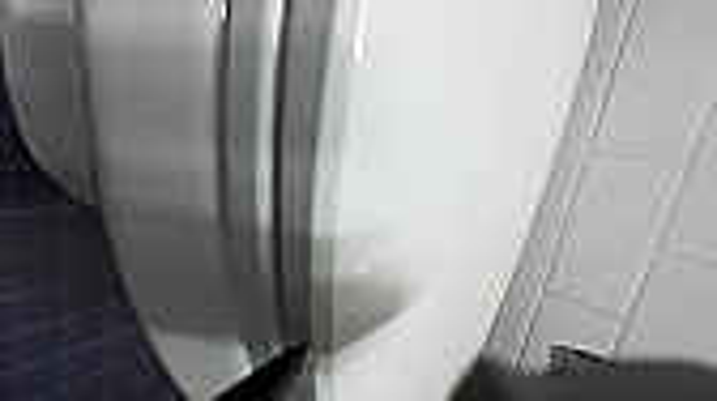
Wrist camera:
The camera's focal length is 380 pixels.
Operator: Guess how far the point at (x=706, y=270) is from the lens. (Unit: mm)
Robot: 347mm.
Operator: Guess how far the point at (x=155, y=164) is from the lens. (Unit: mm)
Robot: 125mm.
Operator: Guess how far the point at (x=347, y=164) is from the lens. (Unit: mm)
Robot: 107mm.
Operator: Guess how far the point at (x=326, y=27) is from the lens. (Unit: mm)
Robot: 94mm.
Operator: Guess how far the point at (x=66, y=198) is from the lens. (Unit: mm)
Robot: 461mm.
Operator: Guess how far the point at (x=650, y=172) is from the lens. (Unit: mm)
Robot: 365mm.
